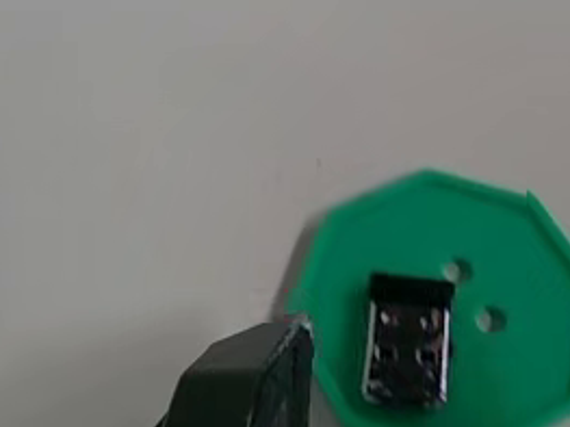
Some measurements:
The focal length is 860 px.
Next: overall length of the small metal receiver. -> approx. 19 mm
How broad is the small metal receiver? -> approx. 12 mm
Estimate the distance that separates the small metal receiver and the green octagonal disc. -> approx. 9 mm
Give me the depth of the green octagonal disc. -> approx. 126 mm
